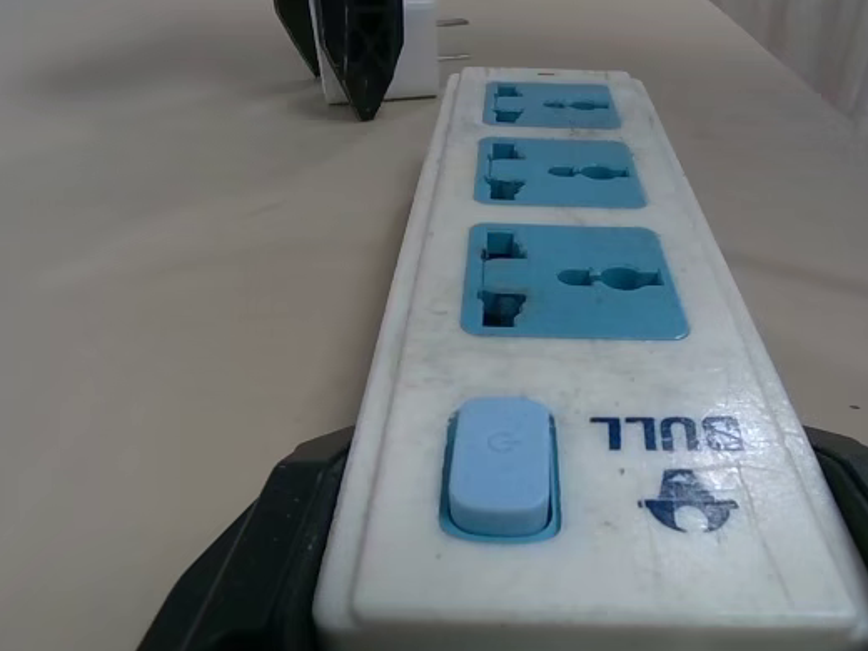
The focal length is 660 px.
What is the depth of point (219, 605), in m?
0.060
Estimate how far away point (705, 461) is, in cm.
7.6
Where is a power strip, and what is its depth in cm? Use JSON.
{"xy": [591, 553], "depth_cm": 6.7}
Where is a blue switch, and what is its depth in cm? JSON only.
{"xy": [498, 486], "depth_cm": 6.9}
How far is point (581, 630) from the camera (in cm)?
6.2
